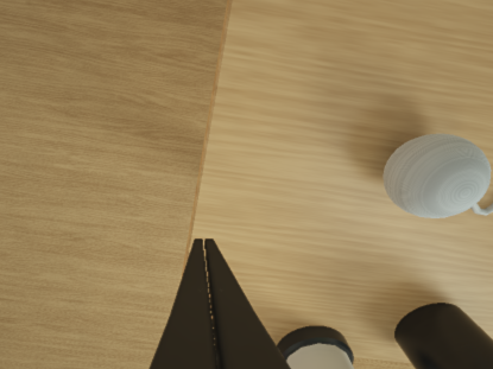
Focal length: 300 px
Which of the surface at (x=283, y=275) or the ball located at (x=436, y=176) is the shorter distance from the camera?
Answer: ball located at (x=436, y=176)
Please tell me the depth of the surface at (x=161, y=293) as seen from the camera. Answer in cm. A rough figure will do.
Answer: 107
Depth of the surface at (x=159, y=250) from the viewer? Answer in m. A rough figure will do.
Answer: 0.99
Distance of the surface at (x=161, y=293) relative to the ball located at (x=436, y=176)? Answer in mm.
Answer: 1025
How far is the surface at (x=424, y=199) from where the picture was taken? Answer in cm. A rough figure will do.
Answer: 25
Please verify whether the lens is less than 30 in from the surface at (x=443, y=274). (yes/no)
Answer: Yes
